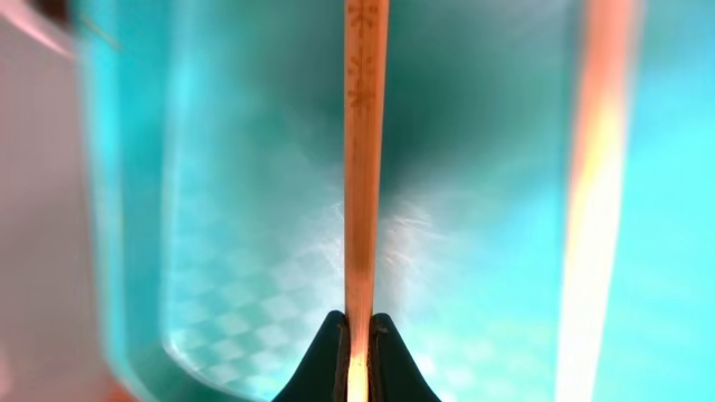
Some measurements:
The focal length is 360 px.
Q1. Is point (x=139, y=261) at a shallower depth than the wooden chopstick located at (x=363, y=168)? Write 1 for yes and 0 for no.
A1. 0

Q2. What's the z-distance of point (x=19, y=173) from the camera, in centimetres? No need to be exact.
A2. 13

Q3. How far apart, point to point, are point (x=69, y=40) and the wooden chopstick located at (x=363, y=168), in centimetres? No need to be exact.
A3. 10

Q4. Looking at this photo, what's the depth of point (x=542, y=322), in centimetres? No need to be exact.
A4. 14

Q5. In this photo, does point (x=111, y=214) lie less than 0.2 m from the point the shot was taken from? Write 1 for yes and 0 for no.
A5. 1

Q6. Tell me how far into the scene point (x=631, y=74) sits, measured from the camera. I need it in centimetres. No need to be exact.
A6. 10

